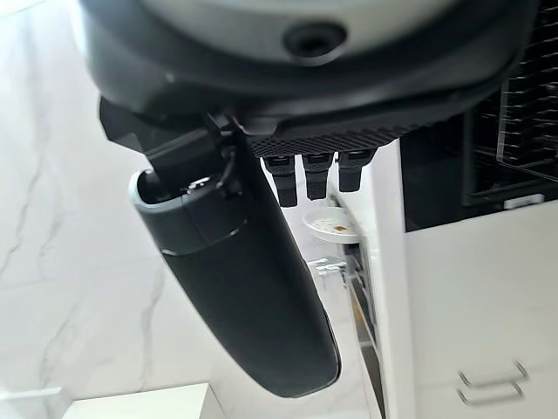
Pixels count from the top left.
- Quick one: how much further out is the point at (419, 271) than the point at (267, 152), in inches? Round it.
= 15
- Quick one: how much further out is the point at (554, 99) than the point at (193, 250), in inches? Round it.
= 13
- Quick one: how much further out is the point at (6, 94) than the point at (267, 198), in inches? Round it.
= 28
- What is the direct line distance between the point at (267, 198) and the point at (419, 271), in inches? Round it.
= 19
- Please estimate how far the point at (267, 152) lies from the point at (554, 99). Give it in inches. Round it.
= 21
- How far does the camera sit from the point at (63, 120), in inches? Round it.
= 32
